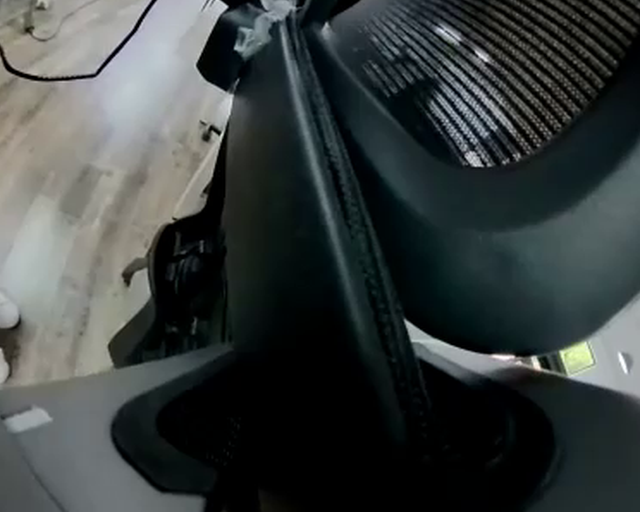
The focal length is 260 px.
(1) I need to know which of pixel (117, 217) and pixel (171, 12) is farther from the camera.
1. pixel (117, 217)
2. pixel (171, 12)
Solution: 2
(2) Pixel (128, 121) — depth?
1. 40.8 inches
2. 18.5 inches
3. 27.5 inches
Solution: 1
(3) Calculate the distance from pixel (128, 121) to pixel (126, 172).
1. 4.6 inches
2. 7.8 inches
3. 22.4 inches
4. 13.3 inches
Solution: 4
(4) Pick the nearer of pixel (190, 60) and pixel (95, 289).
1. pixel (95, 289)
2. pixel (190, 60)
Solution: 1
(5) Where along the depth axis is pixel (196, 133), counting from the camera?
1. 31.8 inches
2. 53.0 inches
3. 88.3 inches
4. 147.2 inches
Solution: 2
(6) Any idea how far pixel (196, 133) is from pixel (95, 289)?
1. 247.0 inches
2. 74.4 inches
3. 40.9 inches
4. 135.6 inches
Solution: 3
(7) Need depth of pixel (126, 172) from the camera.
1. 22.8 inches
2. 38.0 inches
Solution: 2
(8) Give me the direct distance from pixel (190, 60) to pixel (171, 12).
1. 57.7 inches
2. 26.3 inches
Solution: 2
